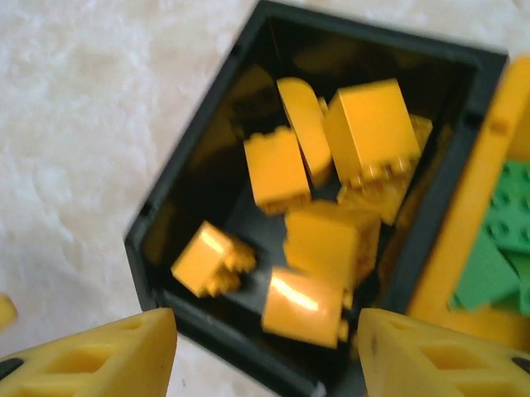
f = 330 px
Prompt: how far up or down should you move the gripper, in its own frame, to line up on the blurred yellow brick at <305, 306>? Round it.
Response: 5 centimetres down

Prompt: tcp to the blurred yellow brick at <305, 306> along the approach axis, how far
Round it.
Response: 6 centimetres

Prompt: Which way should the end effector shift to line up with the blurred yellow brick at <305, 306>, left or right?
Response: right

